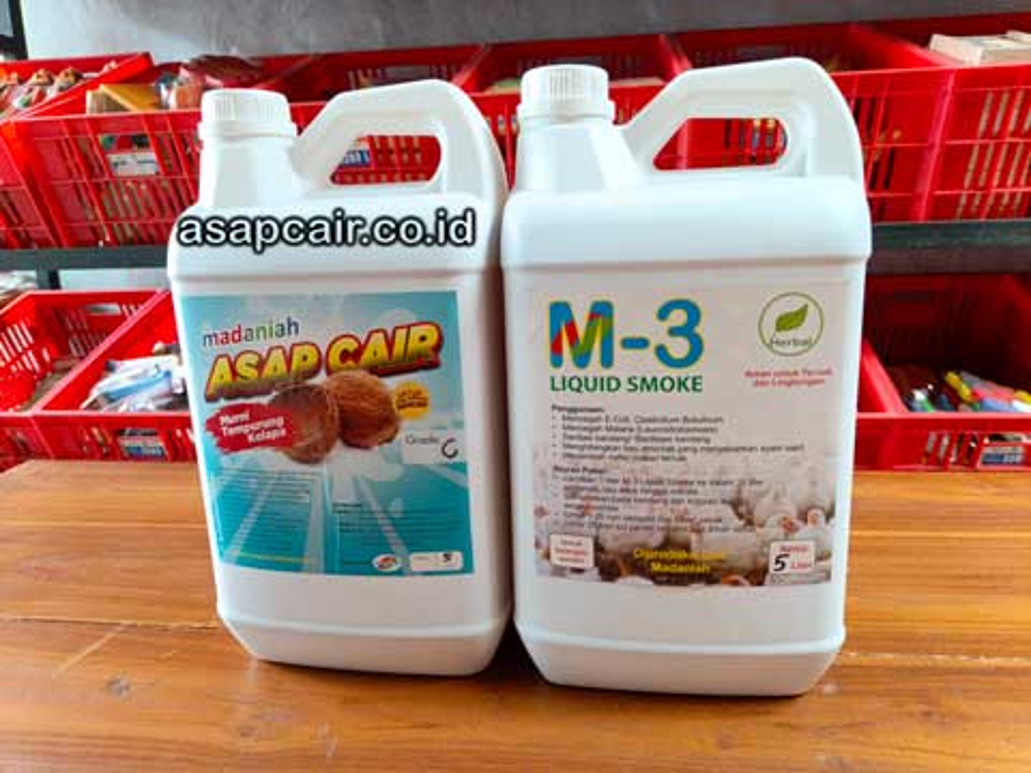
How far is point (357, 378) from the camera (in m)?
0.36
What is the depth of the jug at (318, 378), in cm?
41.7
